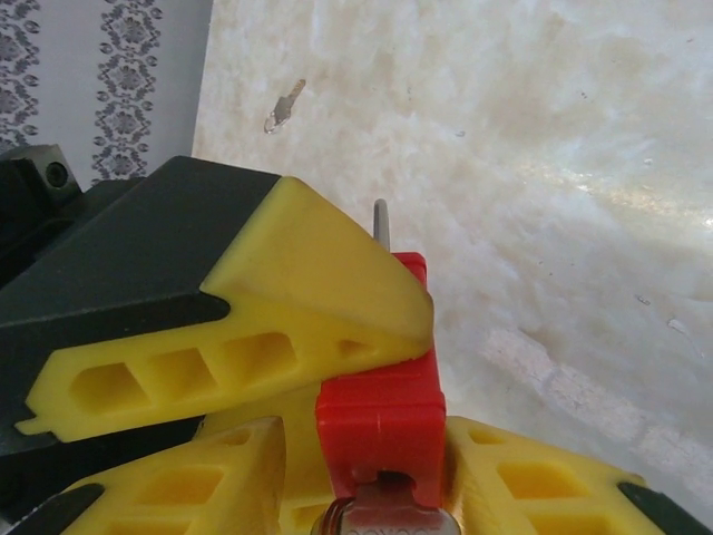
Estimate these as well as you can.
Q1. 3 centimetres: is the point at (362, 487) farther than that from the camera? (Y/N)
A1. Y

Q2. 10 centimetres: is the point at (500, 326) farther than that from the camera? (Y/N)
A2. Y

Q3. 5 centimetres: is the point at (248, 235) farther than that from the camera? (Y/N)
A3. Y

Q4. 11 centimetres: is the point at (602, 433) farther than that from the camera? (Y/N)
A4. Y

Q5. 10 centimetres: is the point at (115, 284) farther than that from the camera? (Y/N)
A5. N

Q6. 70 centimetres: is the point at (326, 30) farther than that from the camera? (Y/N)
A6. N

